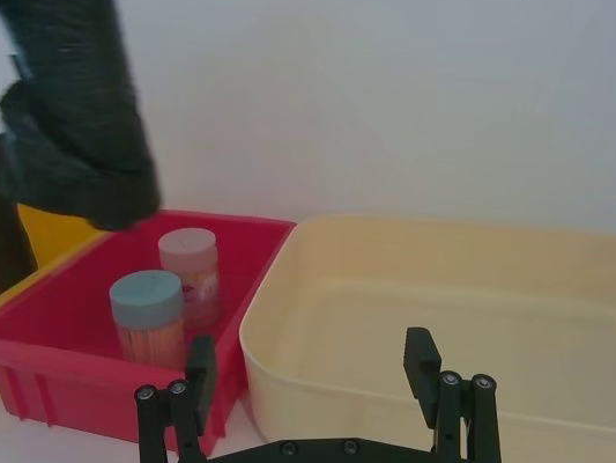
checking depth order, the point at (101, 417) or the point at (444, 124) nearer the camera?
point at (101, 417)

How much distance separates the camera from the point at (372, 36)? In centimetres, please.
46.1

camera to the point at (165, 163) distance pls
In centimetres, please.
54.8

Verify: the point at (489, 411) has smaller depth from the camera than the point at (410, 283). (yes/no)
yes

